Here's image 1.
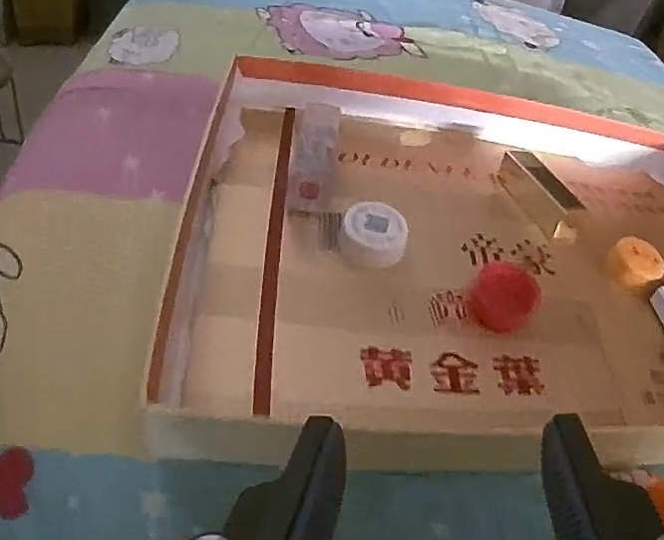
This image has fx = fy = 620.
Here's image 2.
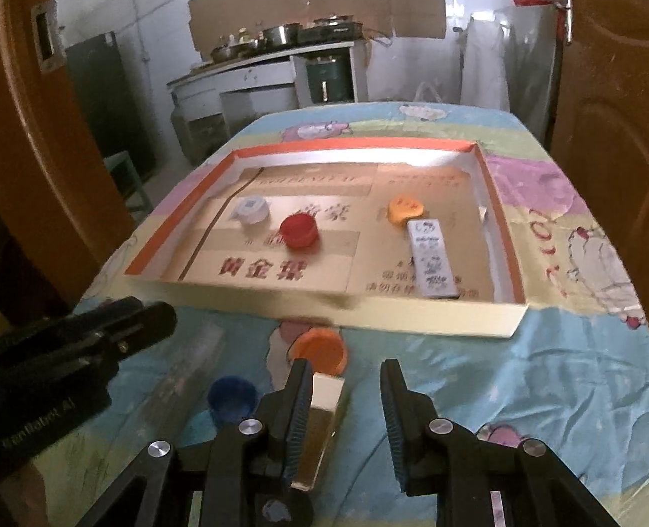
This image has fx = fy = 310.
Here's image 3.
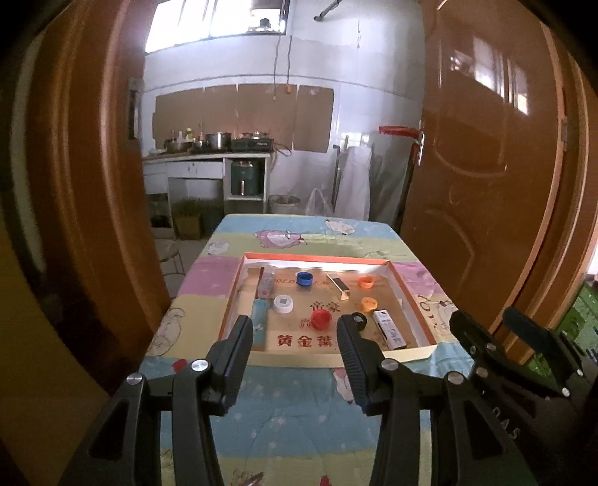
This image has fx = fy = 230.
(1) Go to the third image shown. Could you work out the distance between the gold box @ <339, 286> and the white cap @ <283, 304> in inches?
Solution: Somewhere around 4.0 inches.
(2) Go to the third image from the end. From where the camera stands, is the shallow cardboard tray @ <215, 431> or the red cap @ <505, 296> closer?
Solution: Closer: the shallow cardboard tray
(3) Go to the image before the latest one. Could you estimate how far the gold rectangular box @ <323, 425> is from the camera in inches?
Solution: About 5.2 inches.
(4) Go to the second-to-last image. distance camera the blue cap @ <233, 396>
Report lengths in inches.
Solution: Looks like 6.3 inches.
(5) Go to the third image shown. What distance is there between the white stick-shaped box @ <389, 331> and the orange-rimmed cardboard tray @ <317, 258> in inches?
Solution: Best guess: 7.9 inches.
